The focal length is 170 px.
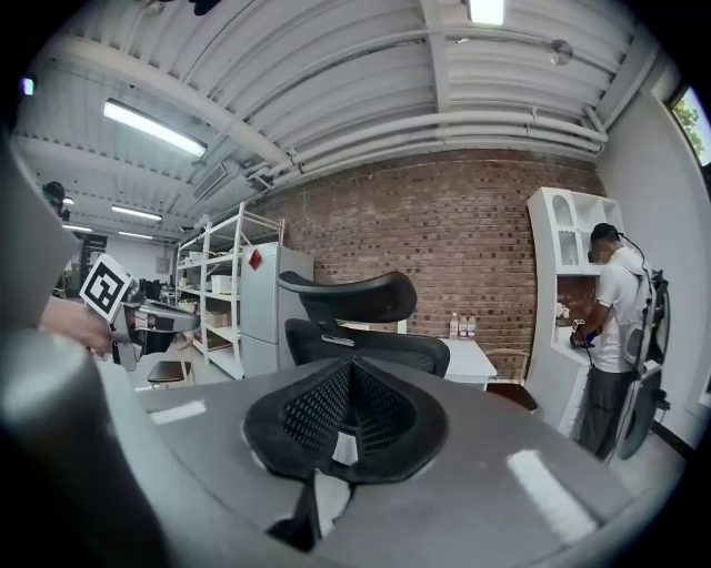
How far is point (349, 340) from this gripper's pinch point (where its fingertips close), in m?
0.316

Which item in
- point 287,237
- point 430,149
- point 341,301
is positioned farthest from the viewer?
point 287,237

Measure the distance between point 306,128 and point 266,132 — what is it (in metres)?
0.515

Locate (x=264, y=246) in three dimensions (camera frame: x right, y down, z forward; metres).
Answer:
(-0.793, -0.261, 1.382)

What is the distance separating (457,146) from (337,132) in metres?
1.370

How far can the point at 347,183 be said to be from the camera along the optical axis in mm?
1831

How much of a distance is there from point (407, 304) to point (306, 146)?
243.1 cm

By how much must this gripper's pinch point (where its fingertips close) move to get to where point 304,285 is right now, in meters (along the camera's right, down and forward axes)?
(-0.091, -0.034, 0.219)

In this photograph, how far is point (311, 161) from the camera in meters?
1.768

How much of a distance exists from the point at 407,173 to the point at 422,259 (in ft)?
3.037

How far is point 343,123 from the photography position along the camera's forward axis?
152.3 cm

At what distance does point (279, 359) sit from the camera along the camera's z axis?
4.342 ft

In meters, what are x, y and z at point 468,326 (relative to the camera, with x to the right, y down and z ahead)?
(0.937, 0.417, 1.192)

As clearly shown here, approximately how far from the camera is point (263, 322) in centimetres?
136.3

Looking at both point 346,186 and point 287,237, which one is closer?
point 346,186

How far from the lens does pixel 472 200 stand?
50.61 inches

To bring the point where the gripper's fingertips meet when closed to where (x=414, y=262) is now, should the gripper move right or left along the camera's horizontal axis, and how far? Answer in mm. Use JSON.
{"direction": "right", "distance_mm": 563}

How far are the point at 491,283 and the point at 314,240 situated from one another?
1.870 m

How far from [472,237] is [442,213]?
351mm

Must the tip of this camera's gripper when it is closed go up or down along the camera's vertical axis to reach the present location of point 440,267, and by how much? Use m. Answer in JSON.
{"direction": "up", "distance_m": 0.125}

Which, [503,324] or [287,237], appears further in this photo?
[287,237]

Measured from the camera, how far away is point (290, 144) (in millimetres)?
1805

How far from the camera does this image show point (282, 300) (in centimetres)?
140.4

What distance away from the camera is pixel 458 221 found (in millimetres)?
1338

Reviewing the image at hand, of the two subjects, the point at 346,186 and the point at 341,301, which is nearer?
the point at 341,301

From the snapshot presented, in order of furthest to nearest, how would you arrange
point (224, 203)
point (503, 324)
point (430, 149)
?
point (224, 203) > point (430, 149) > point (503, 324)

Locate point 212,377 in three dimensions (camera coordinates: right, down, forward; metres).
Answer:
(-1.839, 1.328, 1.597)
